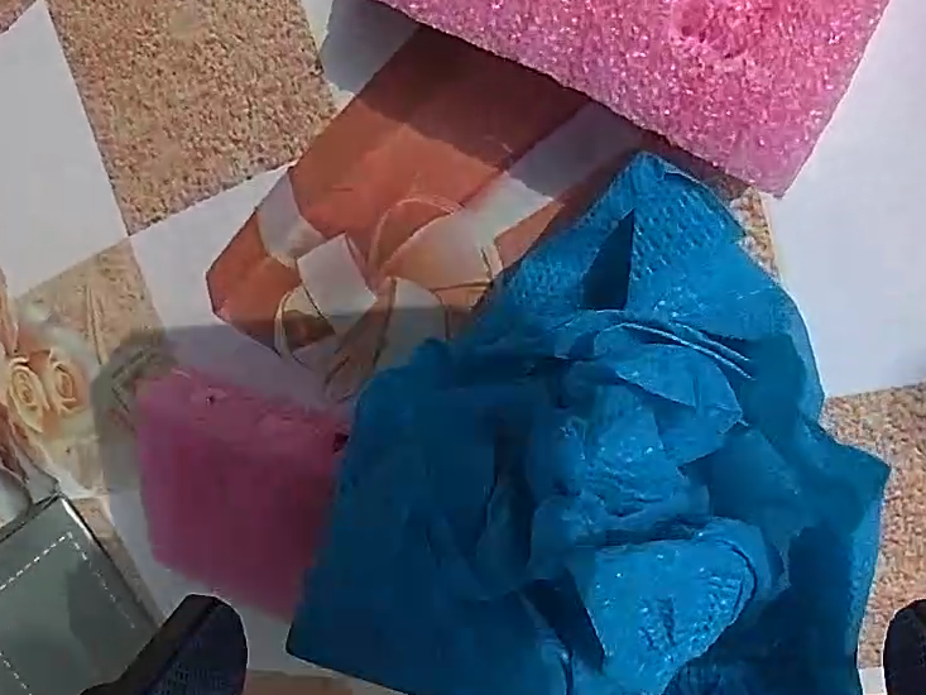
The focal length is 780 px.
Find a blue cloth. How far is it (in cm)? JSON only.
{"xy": [600, 528], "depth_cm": 9.8}
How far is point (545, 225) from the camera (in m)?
0.127
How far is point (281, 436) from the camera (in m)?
0.145
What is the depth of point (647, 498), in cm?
10.0
